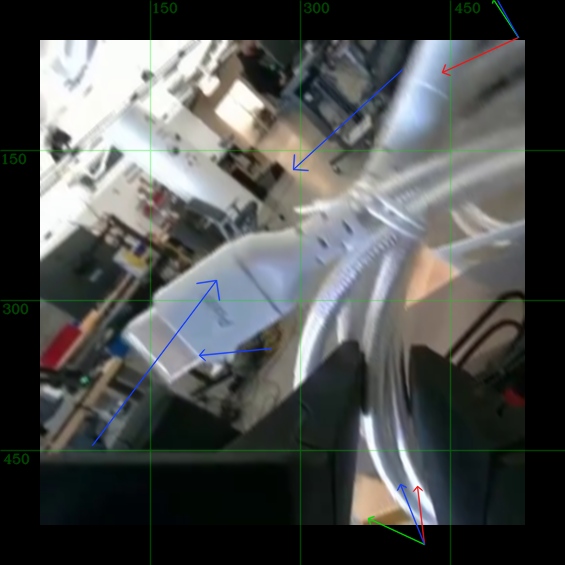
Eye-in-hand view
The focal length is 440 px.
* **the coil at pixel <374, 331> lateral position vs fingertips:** 0.3 centimetres to the left
